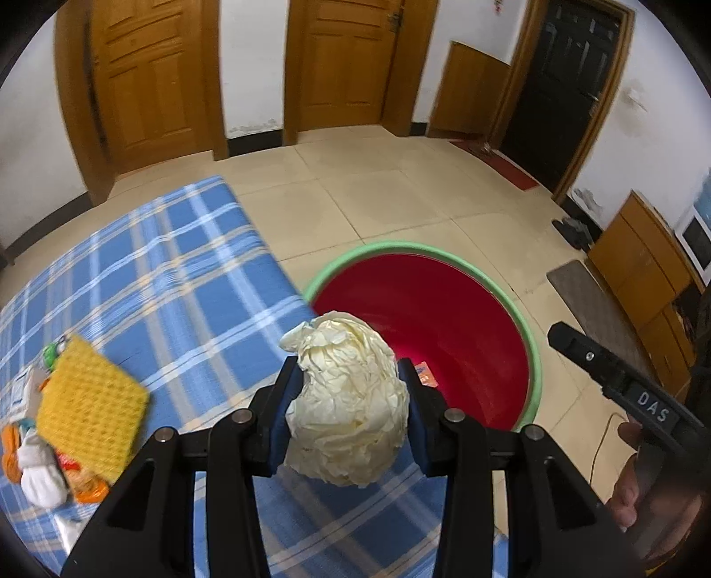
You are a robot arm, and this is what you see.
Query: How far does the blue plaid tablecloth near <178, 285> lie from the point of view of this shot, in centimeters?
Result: 20.7
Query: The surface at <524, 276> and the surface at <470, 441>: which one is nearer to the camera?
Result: surface at <470, 441>
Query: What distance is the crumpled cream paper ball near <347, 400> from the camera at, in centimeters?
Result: 8.7
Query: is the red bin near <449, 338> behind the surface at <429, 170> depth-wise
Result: no
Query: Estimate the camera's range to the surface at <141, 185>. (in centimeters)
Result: 121.2
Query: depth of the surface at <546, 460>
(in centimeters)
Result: 5.1
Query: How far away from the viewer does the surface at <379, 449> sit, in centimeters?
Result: 8.4
